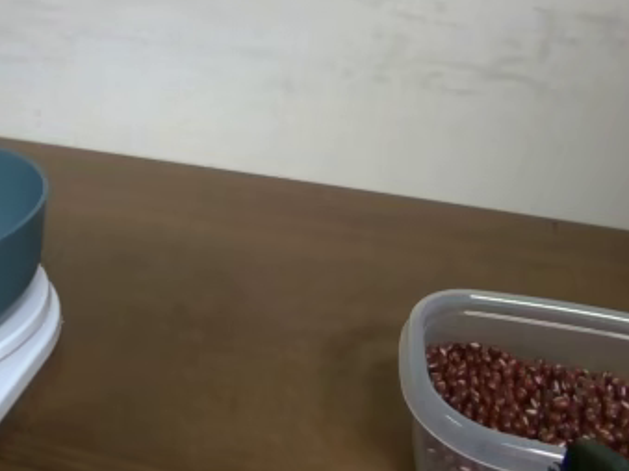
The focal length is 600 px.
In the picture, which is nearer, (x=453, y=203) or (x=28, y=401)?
(x=28, y=401)

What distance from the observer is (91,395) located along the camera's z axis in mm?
335

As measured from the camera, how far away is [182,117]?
0.618m

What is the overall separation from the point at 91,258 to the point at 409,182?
32.4 centimetres

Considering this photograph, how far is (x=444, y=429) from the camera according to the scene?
0.252 metres

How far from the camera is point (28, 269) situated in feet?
1.028

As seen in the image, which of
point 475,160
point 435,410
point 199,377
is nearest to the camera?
point 435,410

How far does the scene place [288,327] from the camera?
41.5 cm

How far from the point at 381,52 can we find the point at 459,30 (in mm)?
71

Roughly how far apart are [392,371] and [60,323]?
0.219 m

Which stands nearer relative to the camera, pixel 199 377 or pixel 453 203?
pixel 199 377

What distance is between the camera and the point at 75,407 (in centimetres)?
32.5

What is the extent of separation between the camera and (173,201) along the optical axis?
1.842ft

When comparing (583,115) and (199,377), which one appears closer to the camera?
(199,377)

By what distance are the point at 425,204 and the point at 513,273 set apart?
0.131 metres

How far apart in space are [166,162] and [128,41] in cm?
12.8

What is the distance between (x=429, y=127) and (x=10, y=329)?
1.389ft

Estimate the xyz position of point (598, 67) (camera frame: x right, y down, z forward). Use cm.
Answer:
(25.2, -14.9, 55.4)

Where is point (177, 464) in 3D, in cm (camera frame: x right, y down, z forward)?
(-7.0, 11.7, 30.2)

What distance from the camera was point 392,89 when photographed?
583 millimetres

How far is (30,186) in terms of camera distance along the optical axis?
0.343 m

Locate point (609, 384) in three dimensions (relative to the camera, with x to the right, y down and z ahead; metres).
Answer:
(0.157, 0.080, 0.330)

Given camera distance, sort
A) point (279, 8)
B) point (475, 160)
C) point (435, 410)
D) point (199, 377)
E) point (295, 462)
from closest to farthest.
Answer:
point (435, 410), point (295, 462), point (199, 377), point (279, 8), point (475, 160)
